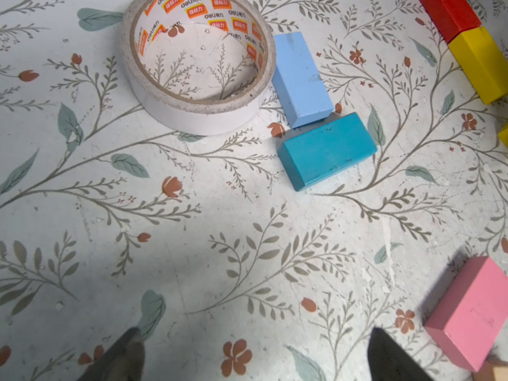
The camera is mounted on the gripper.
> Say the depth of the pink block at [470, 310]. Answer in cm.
Maybe 16.3 cm.
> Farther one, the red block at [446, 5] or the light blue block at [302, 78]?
It would be the red block.
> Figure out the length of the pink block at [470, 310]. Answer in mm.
62 mm or so.
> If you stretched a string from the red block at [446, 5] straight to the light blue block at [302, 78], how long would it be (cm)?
I get 16.6 cm.
